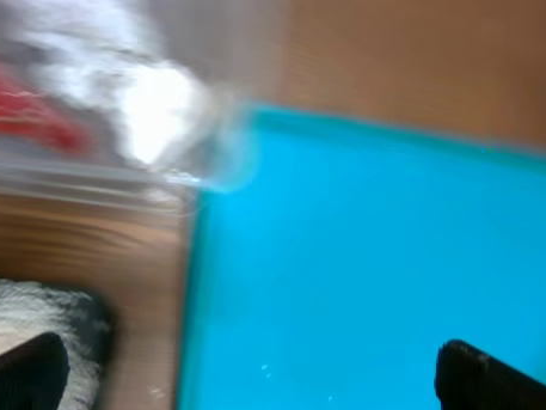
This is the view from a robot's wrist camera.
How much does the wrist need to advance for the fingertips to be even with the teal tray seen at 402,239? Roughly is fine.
22 centimeters.

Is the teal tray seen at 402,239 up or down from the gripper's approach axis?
Down.

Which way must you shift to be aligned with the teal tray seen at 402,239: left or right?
Right.

